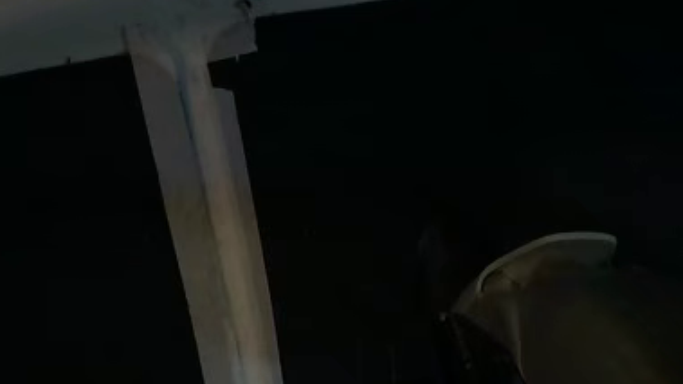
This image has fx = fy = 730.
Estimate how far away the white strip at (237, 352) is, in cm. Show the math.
True span ≈ 6.2 cm
Endpoints: (200, 361), (276, 344)
Apparent span = √((276 − 200)² + (361 − 344)²) = 78 px
Depth = focal length × true span ÷ apparent span = 730 × 6.2 ÷ 78 = 58.0 cm
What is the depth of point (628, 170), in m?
0.584
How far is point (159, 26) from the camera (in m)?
0.559
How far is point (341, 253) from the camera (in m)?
0.579
